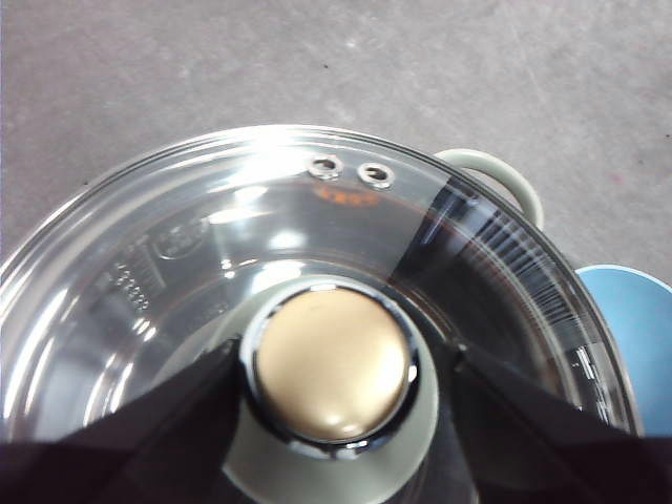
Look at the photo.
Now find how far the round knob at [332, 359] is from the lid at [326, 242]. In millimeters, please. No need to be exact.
125
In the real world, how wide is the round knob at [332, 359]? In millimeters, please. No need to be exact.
40
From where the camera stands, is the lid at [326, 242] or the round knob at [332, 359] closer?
round knob
